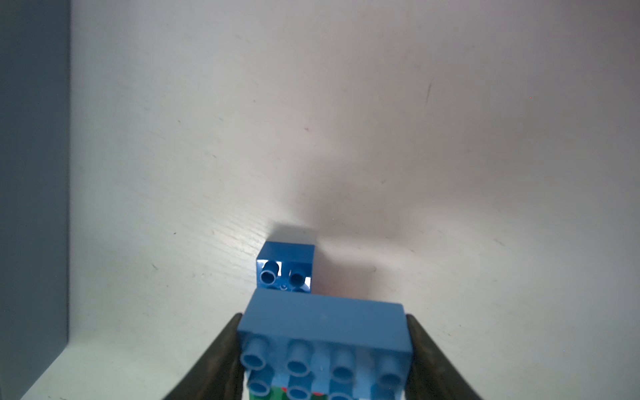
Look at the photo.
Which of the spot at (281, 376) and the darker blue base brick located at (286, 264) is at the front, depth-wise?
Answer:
the spot at (281, 376)
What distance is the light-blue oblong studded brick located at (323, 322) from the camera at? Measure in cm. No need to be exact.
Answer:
roughly 8 centimeters
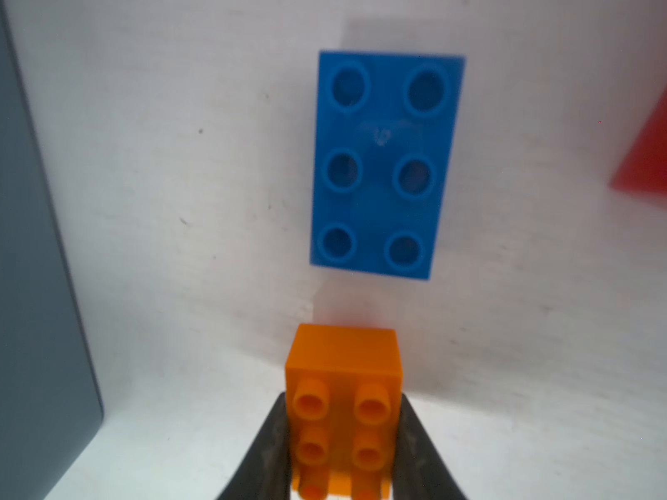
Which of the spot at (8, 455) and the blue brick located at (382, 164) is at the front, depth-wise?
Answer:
the blue brick located at (382, 164)
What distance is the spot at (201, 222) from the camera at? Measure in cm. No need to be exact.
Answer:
roughly 10 centimeters
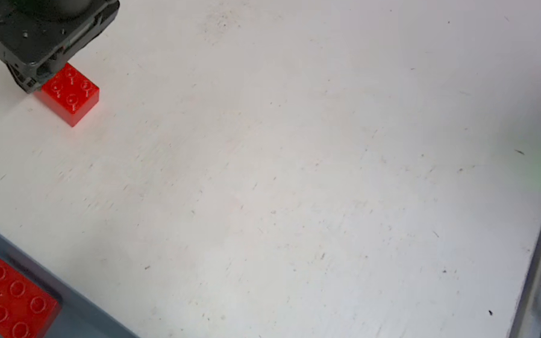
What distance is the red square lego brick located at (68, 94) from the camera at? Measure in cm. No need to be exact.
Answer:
roughly 28 centimeters
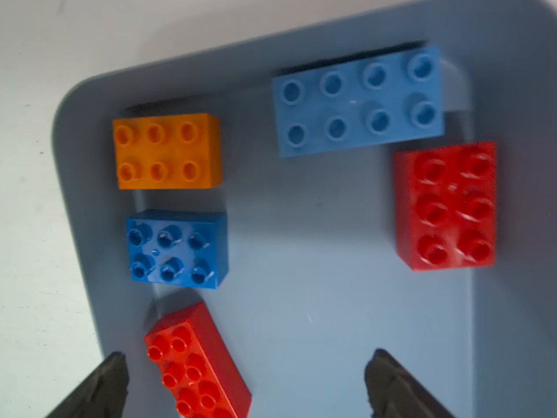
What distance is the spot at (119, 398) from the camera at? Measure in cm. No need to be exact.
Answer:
roughly 9 centimeters
